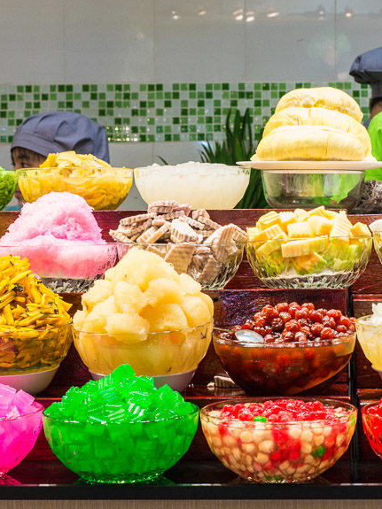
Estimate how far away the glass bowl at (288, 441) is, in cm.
153.7
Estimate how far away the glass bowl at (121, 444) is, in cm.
154.1
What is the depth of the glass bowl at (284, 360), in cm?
180.5
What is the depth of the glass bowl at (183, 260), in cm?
203.7
